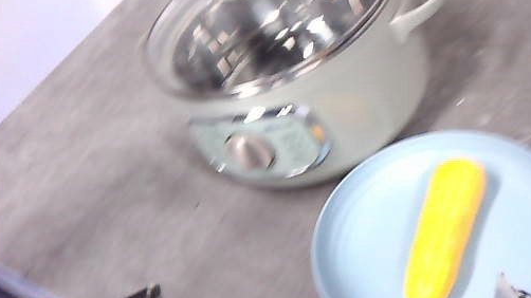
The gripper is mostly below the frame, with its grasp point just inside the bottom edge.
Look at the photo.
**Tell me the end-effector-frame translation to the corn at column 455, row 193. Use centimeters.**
Right: 9.2 centimeters, down: 4.8 centimeters, forward: 21.9 centimeters.

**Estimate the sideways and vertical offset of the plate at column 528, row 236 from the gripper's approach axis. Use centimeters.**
Right: 14.5 centimeters, down: 7.7 centimeters.

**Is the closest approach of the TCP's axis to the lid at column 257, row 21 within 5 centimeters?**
No.

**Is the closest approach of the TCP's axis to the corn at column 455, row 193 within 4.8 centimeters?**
No.

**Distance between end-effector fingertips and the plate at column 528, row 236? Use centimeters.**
About 26.4 centimeters.

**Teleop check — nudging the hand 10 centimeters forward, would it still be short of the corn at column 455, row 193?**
Yes.

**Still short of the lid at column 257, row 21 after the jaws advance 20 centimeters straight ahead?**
Yes.

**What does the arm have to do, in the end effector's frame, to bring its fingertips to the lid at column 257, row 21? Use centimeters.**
Left: 7.9 centimeters, up: 7.1 centimeters, forward: 42.7 centimeters.

